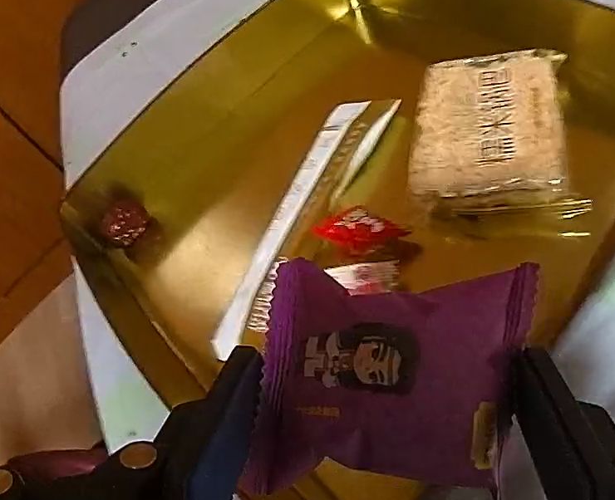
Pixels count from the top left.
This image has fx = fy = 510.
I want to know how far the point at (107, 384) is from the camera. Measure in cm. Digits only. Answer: 28.2
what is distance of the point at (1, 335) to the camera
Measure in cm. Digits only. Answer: 117.5
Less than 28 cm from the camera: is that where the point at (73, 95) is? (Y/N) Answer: N
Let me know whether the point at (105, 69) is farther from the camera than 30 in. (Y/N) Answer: N
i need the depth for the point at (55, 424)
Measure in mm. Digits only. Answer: 987
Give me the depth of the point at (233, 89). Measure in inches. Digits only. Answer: 13.7
